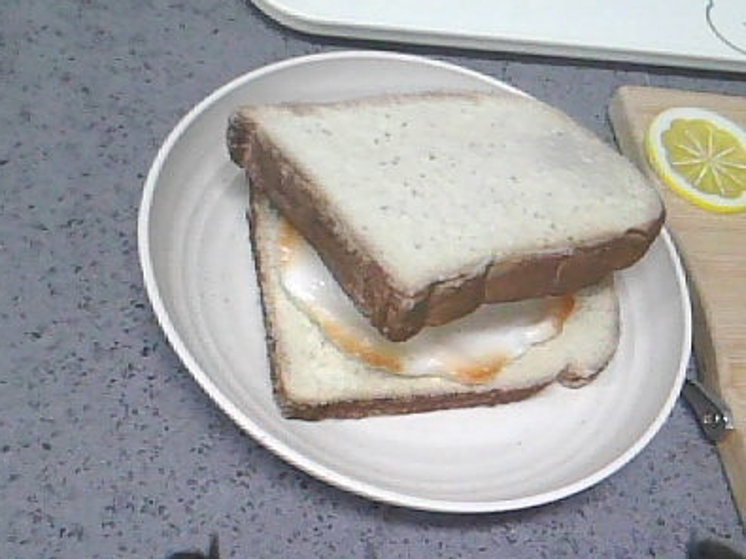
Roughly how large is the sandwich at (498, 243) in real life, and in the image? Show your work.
Real size: about 14.0 cm
Opposite edges: (255, 265), (657, 230)
Size in the image = sqrt((657 - 255)^2 + (265 - 230)^2) = 404 px
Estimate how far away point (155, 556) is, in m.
0.27
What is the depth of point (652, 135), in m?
0.41
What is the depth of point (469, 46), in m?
0.42
